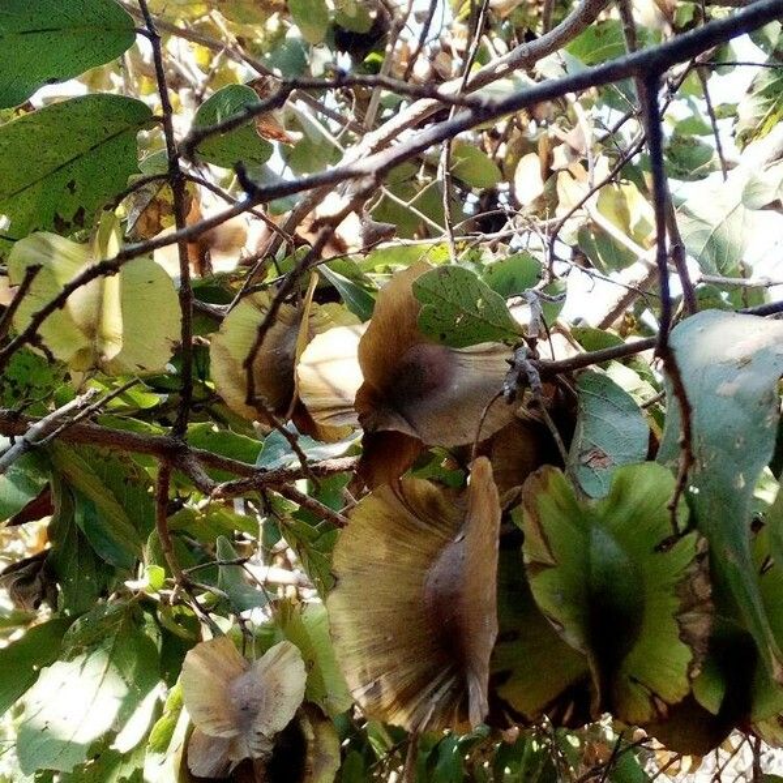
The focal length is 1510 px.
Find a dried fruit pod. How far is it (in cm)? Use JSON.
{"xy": [419, 602], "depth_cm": 31.8}
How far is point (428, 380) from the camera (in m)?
0.357
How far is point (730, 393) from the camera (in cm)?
28.8
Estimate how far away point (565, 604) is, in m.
0.297
